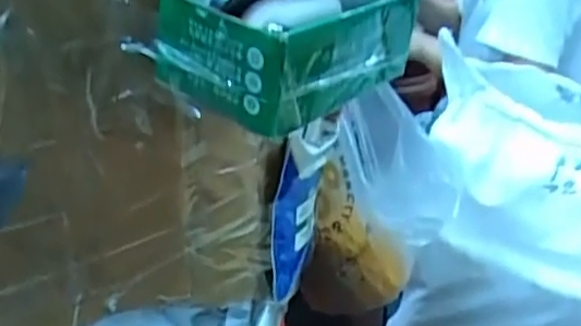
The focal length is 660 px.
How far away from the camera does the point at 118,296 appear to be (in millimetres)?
439

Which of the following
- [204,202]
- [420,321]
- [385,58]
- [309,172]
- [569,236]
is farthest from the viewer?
[420,321]

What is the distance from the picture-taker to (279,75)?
33.4cm

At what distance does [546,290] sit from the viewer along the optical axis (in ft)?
2.625

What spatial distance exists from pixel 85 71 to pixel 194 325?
239 millimetres

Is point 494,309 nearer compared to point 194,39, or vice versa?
point 194,39

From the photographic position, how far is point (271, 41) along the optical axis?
0.324 m

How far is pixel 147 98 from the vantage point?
1.300 ft

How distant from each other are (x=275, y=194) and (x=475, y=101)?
0.465m

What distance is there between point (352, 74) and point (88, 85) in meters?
0.152

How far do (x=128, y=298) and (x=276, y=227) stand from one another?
0.133m

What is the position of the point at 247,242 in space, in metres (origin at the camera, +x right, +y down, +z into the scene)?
(-0.032, 0.060, 0.503)

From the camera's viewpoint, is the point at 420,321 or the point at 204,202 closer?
the point at 204,202

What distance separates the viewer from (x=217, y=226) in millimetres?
475

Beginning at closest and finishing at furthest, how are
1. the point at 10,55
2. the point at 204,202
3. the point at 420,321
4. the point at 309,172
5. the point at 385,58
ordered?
the point at 10,55
the point at 385,58
the point at 204,202
the point at 309,172
the point at 420,321

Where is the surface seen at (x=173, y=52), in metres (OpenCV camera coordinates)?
(-0.065, -0.062, 0.370)

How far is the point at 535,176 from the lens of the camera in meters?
0.828

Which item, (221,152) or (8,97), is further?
(221,152)

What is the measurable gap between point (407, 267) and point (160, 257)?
28.3 centimetres

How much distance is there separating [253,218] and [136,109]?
14.3 centimetres

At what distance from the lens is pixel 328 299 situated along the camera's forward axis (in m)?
0.734

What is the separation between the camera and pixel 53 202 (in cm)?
38.5

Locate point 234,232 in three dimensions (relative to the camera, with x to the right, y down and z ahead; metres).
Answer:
(-0.041, 0.052, 0.490)
